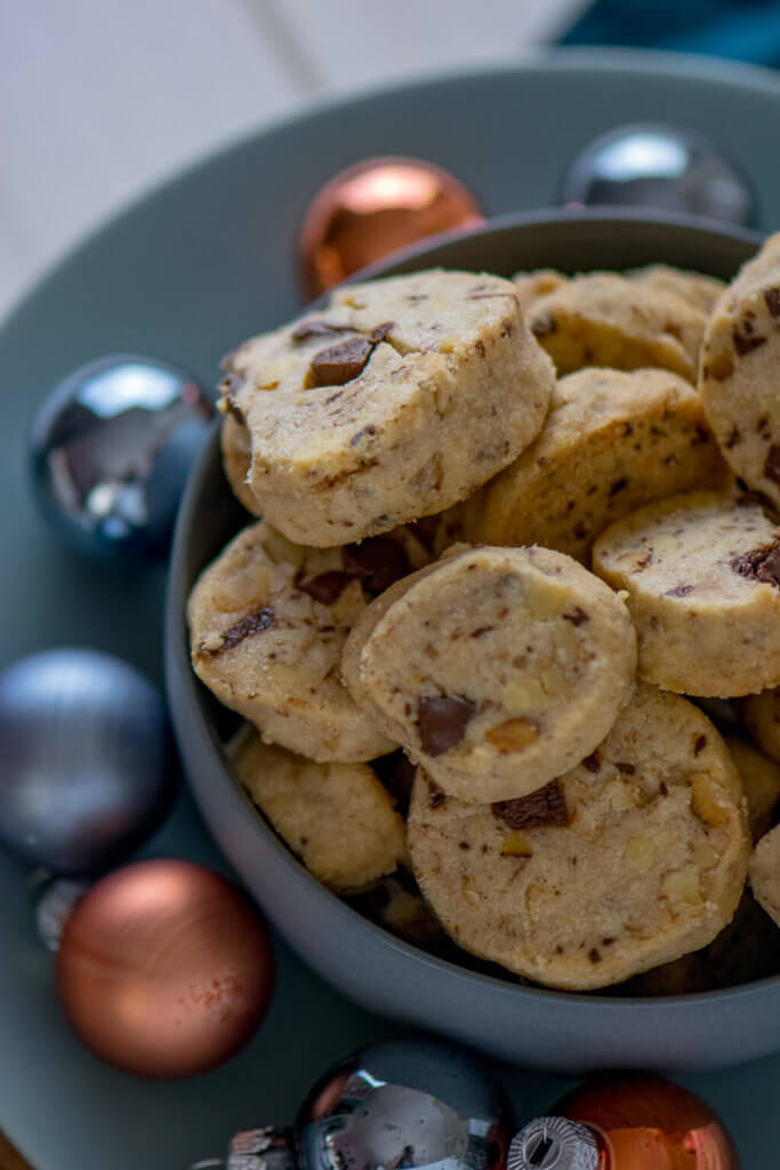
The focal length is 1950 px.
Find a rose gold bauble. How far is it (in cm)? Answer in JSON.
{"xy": [163, 969], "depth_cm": 27.5}
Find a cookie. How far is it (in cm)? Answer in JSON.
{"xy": [593, 855], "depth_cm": 24.9}
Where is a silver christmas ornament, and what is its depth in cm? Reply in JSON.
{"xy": [118, 453], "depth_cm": 31.1}
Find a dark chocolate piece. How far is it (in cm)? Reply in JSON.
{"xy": [533, 809], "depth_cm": 24.8}
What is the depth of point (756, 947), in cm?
25.9
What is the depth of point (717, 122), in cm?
34.7
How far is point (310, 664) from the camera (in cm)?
25.4
